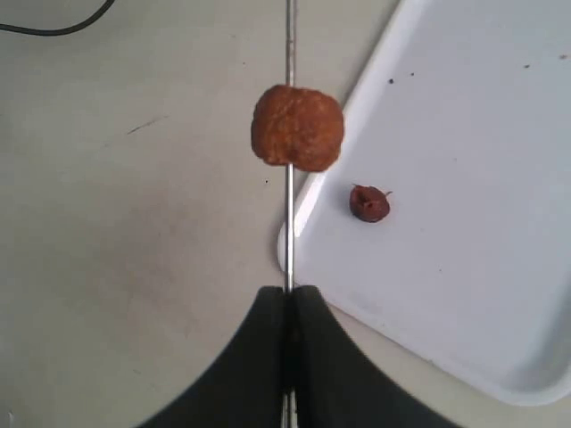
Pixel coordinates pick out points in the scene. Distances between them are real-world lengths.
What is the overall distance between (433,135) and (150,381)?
287mm

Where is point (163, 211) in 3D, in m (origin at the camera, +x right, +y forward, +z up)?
(-0.115, 0.420, -0.014)

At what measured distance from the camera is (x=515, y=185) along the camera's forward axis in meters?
0.26

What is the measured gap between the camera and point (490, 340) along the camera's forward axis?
24.0cm

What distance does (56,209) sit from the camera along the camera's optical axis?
1.712 feet

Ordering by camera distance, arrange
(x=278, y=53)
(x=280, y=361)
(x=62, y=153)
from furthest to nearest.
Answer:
1. (x=62, y=153)
2. (x=278, y=53)
3. (x=280, y=361)

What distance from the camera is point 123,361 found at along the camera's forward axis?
37.8cm

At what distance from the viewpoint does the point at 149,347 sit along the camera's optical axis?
36.8cm

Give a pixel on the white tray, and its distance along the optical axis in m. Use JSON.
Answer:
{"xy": [500, 295], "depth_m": 0.245}

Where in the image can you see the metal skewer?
[290, 224]

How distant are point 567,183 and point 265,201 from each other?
205 mm

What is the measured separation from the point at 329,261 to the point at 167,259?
0.16 m

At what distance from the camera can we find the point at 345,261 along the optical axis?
0.30 metres

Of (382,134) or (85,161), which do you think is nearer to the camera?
(382,134)

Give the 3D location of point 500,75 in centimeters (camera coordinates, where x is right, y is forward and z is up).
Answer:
(14.1, 29.0, 7.9)

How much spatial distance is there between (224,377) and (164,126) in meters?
0.42

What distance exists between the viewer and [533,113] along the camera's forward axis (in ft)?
0.89

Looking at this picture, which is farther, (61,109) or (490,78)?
(61,109)

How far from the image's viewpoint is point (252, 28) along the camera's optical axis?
448 millimetres
